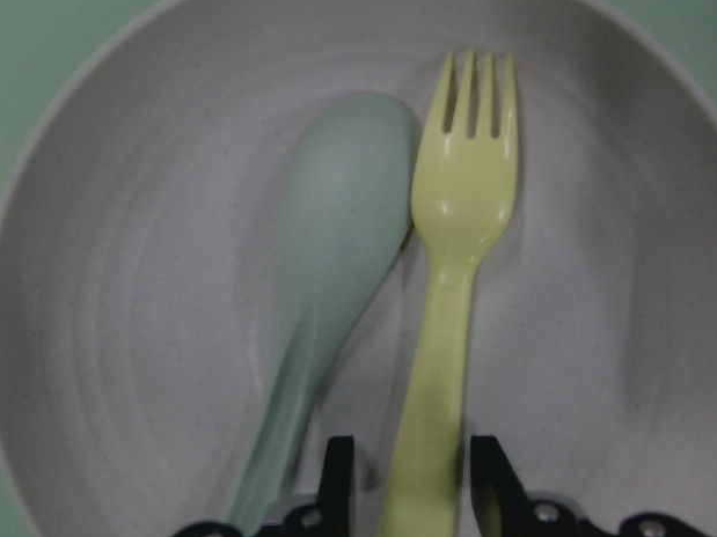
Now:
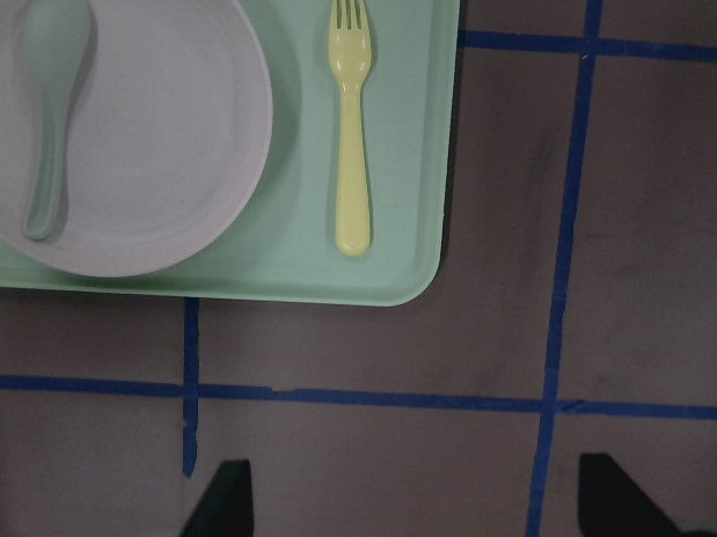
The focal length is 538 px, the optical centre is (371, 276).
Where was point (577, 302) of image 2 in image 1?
out of view
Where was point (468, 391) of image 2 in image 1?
out of view
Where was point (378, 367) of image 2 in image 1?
out of view
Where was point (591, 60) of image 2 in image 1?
out of view
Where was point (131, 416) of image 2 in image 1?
out of view
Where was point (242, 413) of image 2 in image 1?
out of view
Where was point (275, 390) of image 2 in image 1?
out of view
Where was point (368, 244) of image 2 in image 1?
out of view
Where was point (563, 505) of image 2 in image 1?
out of view
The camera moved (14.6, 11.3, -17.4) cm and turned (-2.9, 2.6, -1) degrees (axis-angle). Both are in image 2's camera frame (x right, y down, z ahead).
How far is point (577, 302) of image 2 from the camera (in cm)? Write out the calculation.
Match in image 1: out of view, so can't triangulate
Estimated depth ≈ 35.7 cm
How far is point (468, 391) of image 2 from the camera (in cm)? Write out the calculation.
Match in image 1: out of view, so can't triangulate
Estimated depth ≈ 36.4 cm
